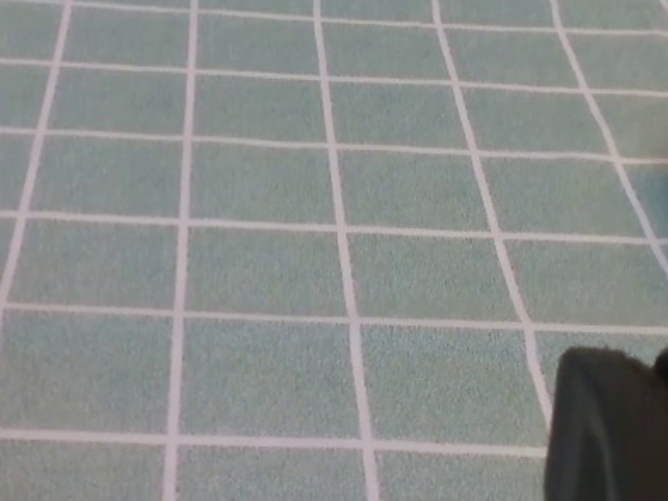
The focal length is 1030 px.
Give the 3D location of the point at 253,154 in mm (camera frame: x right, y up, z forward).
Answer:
(-26, 31, 331)

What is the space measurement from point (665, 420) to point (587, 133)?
0.276m

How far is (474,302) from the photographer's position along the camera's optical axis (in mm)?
295

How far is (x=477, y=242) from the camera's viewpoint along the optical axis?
0.314 m

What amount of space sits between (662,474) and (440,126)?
274 millimetres

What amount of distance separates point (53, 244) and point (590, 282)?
155 mm

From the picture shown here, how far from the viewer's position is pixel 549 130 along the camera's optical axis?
35.8 cm

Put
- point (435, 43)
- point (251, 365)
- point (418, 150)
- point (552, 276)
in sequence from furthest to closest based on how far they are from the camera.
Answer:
1. point (435, 43)
2. point (418, 150)
3. point (552, 276)
4. point (251, 365)

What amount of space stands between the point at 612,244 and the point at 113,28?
19.1 centimetres

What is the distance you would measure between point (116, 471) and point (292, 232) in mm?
95

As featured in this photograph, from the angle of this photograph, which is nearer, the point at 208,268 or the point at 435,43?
the point at 208,268

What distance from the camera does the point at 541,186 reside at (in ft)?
1.103

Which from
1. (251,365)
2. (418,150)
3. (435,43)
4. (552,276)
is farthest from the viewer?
(435,43)

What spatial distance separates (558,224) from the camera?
1.061 feet

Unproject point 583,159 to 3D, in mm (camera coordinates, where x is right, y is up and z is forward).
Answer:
(82, 30, 349)

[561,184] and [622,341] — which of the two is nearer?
[622,341]

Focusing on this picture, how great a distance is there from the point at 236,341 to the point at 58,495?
0.062 meters

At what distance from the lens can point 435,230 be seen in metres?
0.315

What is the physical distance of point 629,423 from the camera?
0.094 meters

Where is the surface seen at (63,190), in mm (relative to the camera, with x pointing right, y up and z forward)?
(-82, 18, 308)

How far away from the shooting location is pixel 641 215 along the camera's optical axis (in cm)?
33.1

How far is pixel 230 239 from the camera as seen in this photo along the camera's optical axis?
0.989ft
